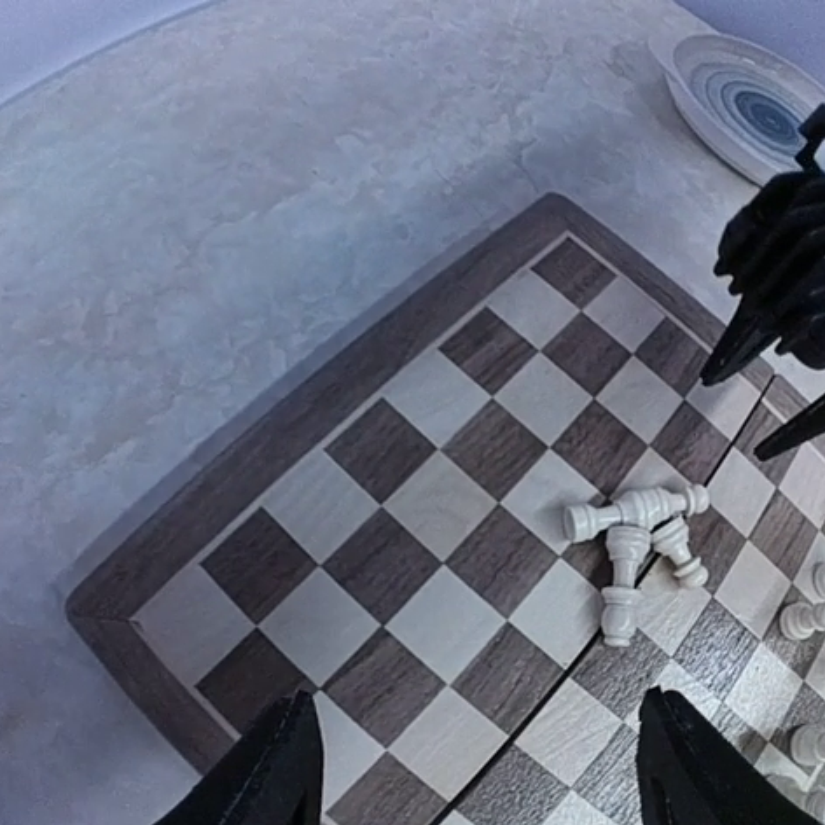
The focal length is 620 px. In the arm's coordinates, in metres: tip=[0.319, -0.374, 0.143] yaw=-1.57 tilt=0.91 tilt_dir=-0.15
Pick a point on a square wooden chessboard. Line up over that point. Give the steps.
Square wooden chessboard: pixel (369, 554)
Where the gripper would land: (416, 710)
Offset right in the picture ≈ -0.017 m
Offset up in the picture ≈ 0.053 m
Picture right, in the arm's axes = (cos(yaw), sin(yaw)) = (cos(-1.57), sin(-1.57)) = (0.001, -1.000)
Picture up, in the arm's axes = (-sin(yaw), cos(yaw)) = (1.000, 0.001)
Move = offset right * picture right + offset up * picture up = -0.017 * (0.001, -1.000) + 0.053 * (1.000, 0.001) = (0.053, 0.017) m
Goal = tip + move = (0.319, -0.374) + (0.053, 0.017) = (0.372, -0.357) m
Distance to move = sqrt(0.053^2 + 0.017^2) = 0.056 m
Lined up before the move (within 0.02 m)? 0.056 >= 0.02, so no
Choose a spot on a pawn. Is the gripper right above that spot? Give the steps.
Pawn: pixel (804, 619)
Where the gripper would land: (416, 710)
Offset right in the picture ≈ 0.152 m
Offset up in the picture ≈ 0.022 m
Picture right, in the arm's axes = (cos(yaw), sin(yaw)) = (cos(-1.57), sin(-1.57)) = (0.001, -1.000)
Picture up, in the arm's axes = (-sin(yaw), cos(yaw)) = (1.000, 0.001)
Move = offset right * picture right + offset up * picture up = 0.152 * (0.001, -1.000) + 0.022 * (1.000, 0.001) = (0.022, -0.152) m
Goal = tip + move = (0.319, -0.374) + (0.022, -0.152) = (0.341, -0.526) m
Distance to move = sqrt(0.022^2 + (-0.152)^2) = 0.154 m
Lined up (within 0.02 m)? 0.154 >= 0.02, so no
